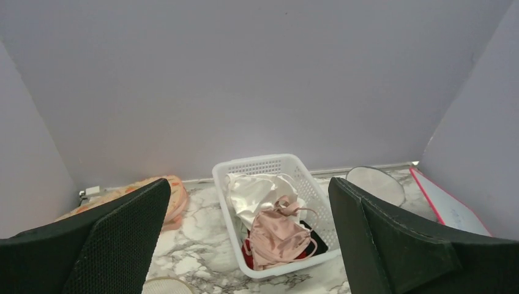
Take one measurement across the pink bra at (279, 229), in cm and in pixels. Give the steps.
Physical size ≈ 13.4 cm
Edges: (274, 205), (288, 262)
Apparent size = √((288 − 274)² + (262 − 205)²) = 59 px
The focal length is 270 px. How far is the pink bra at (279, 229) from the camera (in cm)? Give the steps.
Distance from the camera = focal length × physical size / apparent size = 270 × 13.4 / 59 = 61.3 cm
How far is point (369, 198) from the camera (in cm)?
10.9
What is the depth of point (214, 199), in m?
0.778
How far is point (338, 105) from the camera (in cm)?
79.2
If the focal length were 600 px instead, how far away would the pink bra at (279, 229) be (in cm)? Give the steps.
Distance from the camera = focal length × physical size / apparent size = 600 × 13.4 / 59 = 136.3 cm
